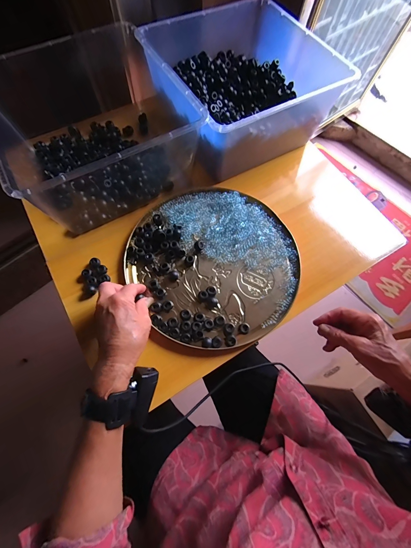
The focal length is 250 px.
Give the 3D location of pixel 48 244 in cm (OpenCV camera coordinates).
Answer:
(-27.6, -5.2, 43.8)

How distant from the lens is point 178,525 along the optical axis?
0.369 m

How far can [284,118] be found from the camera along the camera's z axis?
47.0 cm

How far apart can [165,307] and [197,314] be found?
0.052 m

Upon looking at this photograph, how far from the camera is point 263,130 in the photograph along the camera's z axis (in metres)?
0.432

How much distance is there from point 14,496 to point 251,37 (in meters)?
1.534

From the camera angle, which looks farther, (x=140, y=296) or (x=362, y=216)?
(x=362, y=216)

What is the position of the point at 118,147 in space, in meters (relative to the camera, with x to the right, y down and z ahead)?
(-0.179, -0.258, 0.508)

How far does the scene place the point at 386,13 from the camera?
2.606 feet

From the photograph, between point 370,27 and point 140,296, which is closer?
point 140,296

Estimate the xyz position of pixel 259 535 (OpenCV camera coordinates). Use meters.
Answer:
(0.055, 0.268, 0.255)

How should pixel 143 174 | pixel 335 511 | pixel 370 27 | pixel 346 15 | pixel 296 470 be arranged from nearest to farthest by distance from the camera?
pixel 335 511, pixel 296 470, pixel 143 174, pixel 346 15, pixel 370 27

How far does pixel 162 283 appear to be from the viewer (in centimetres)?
42.4

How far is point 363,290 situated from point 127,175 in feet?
3.102

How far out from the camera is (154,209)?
0.471m

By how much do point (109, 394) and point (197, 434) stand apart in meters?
0.280

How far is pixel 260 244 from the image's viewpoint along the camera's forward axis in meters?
0.446

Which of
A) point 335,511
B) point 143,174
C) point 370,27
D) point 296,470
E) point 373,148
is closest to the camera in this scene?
point 335,511

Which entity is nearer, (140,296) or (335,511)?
(335,511)

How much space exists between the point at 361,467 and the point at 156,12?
3.055 feet

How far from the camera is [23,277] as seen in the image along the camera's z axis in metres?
1.040

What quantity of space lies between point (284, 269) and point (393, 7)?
1018mm

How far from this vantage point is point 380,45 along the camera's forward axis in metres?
0.912
